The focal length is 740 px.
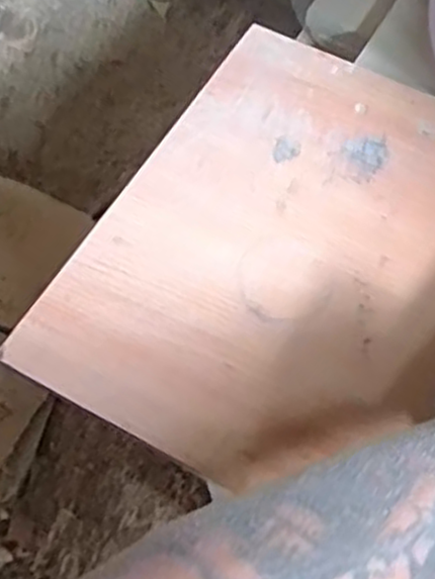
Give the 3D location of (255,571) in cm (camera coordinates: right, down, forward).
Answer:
(1.3, 8.2, 23.5)

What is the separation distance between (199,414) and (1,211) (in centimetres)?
56.8

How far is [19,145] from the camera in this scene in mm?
975

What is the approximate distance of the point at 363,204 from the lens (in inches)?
18.38

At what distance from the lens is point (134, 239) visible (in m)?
0.468

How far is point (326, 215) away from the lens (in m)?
0.467

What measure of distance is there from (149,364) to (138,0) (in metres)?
0.816

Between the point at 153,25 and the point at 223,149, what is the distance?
2.079 ft

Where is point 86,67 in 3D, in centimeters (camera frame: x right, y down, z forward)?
(-18.3, -31.3, 103.1)

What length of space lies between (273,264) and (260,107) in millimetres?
126

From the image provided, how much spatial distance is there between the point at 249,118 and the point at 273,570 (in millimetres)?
336

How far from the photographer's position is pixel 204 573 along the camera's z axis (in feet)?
0.758

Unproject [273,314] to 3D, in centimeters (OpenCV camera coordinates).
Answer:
(3.4, 1.4, 43.9)

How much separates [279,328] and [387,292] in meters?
0.068

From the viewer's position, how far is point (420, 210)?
46.1 centimetres

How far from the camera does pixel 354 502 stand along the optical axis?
10.26 inches

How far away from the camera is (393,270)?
444 mm

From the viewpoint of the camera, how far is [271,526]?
0.246m
